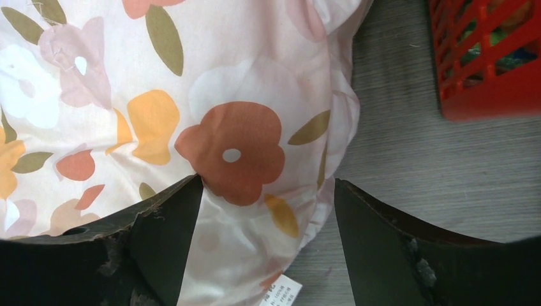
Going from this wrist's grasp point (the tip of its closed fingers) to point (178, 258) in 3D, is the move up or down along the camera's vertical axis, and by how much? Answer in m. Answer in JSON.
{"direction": "down", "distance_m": 0.028}

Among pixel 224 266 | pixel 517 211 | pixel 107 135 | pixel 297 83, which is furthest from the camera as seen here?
pixel 517 211

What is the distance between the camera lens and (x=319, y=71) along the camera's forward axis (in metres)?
0.131

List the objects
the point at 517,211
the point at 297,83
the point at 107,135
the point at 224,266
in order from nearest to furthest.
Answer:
the point at 297,83
the point at 224,266
the point at 107,135
the point at 517,211

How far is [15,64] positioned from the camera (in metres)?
0.183

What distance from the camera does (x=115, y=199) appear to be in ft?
0.560

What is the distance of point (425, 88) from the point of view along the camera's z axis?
252 mm

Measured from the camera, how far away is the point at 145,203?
10.4 cm

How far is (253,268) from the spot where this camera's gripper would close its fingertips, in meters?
0.047

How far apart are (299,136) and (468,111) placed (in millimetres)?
131

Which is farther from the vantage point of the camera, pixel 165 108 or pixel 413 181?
pixel 413 181

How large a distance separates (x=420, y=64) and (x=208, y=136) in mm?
219

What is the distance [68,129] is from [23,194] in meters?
0.062

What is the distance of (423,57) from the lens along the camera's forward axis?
25.3 cm

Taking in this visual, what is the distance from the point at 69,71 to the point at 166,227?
0.138m

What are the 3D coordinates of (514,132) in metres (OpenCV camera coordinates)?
(0.207, -0.019, 0.234)

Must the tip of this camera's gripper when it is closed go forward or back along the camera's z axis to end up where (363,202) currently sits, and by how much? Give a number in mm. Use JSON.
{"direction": "back", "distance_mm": 44}

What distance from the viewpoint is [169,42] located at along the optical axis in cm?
12.9

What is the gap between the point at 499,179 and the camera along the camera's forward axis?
0.236 m

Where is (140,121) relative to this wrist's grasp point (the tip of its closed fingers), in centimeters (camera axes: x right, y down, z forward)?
(-6.9, -3.5, 0.1)

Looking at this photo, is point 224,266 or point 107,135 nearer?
point 224,266

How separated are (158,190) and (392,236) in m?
0.128

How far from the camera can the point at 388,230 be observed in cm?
8.2

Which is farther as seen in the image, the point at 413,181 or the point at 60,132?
the point at 413,181

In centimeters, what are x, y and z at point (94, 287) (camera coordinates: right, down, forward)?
(-4.1, 3.0, 6.2)

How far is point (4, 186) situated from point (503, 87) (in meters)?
0.323

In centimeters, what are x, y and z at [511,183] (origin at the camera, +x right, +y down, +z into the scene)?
(20.5, 2.6, 23.4)
